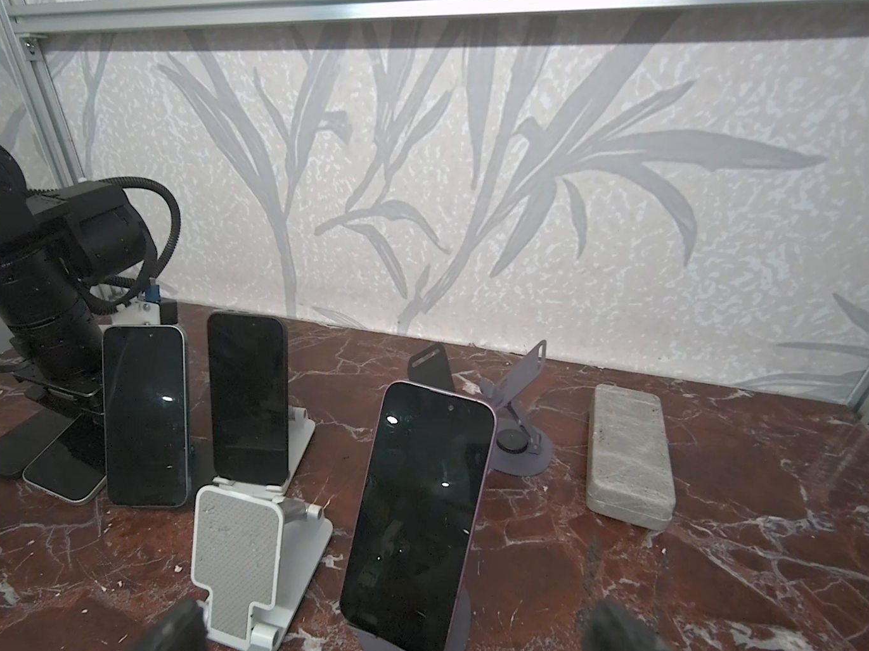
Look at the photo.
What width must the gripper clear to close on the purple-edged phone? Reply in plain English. 69 mm or so.
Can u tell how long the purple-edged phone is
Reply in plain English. Best guess, 145 mm.
